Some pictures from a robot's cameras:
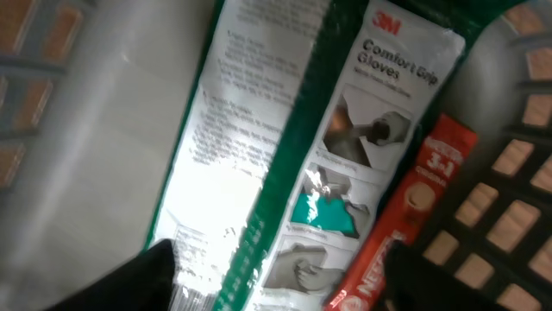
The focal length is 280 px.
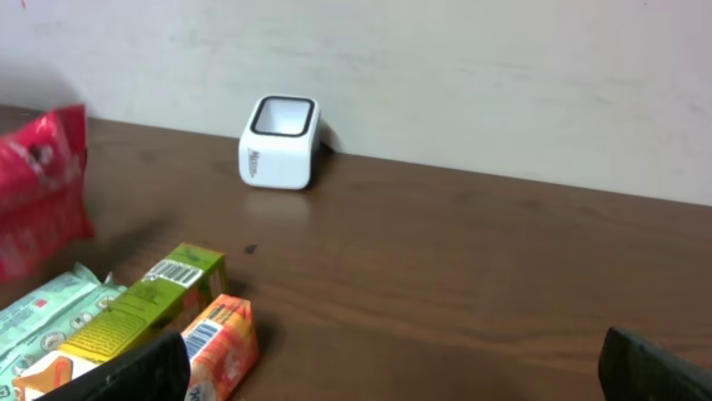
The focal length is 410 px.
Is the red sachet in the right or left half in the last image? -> left
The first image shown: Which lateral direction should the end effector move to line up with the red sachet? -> right
